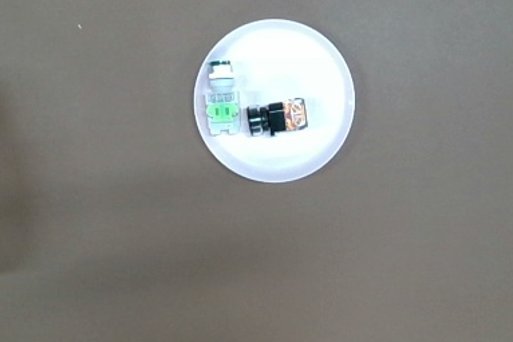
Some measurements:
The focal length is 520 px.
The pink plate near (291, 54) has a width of 0.187m.
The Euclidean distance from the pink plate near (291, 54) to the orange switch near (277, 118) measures 0.076m.
